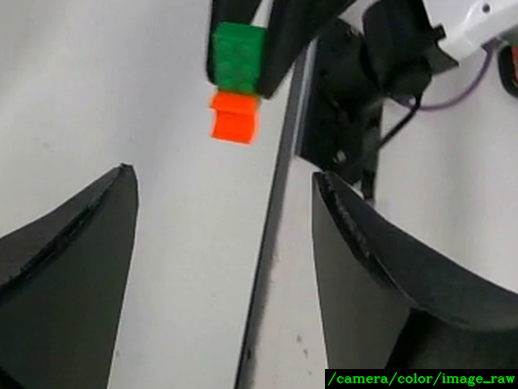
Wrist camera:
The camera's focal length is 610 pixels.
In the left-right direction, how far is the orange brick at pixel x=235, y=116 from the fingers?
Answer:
right 1 millimeter
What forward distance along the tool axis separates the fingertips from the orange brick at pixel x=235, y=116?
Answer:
approx. 57 millimeters
